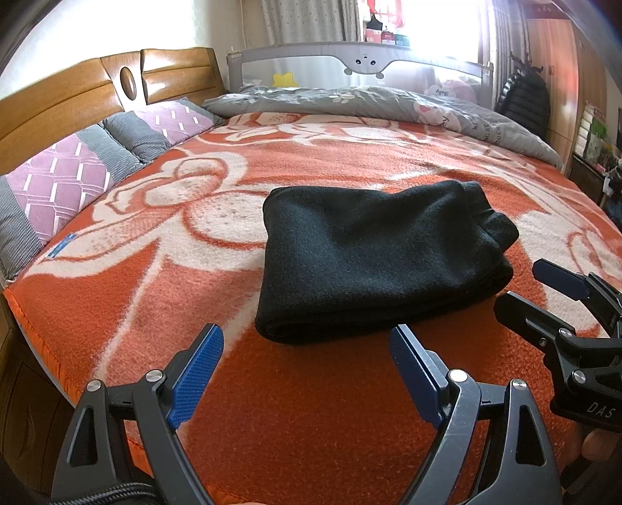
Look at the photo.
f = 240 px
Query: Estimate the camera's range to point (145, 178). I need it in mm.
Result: Around 553 millimeters.
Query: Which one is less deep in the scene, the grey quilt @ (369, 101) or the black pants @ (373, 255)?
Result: It looks like the black pants is nearer.
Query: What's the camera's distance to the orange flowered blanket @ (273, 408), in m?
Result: About 0.137 meters.
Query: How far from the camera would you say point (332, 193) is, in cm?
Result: The camera is 22.7 centimeters from point (332, 193).
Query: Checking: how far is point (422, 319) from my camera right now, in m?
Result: Roughly 0.182 meters.
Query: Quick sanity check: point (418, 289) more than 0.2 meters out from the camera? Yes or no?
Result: no
